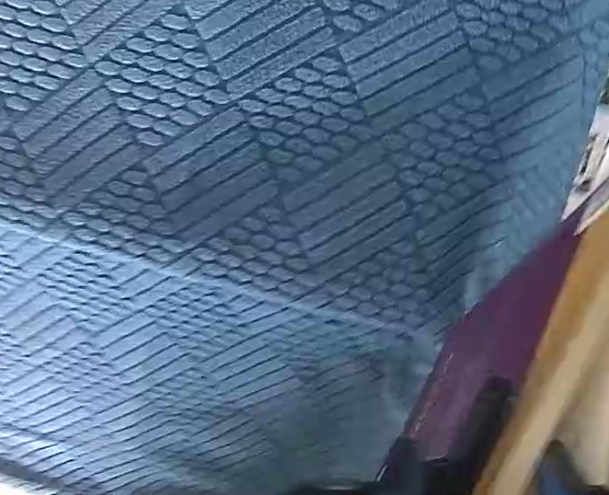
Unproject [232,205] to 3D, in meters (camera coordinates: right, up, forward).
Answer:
(-0.041, 0.023, 0.381)

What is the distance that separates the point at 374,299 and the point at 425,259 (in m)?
0.04

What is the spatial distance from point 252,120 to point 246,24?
0.170ft

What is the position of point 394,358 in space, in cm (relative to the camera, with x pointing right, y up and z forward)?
(5.8, -7.3, 44.2)

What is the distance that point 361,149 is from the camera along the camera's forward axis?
0.36 metres

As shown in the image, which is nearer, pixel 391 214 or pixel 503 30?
pixel 503 30

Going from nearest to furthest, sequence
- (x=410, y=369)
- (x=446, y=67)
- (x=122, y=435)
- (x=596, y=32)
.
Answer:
(x=596, y=32)
(x=446, y=67)
(x=410, y=369)
(x=122, y=435)

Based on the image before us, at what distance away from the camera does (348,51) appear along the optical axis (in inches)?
13.15

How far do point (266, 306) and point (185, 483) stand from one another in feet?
0.77

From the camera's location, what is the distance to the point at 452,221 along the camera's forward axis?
1.226 feet

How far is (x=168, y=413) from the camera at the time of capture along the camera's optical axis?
0.54 meters

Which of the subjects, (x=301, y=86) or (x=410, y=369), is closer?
(x=301, y=86)

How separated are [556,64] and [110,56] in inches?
8.90

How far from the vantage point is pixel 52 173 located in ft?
1.23

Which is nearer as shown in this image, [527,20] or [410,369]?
[527,20]

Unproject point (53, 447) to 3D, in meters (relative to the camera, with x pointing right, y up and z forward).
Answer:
(-0.235, -0.172, 0.574)

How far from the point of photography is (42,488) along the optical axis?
604 millimetres

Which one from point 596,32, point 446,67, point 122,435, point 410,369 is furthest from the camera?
point 122,435

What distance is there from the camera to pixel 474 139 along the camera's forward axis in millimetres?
352

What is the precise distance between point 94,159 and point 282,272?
0.421 ft

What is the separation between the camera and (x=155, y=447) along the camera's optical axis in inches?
22.18

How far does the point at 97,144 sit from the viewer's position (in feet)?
1.21

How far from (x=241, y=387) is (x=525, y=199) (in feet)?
0.91
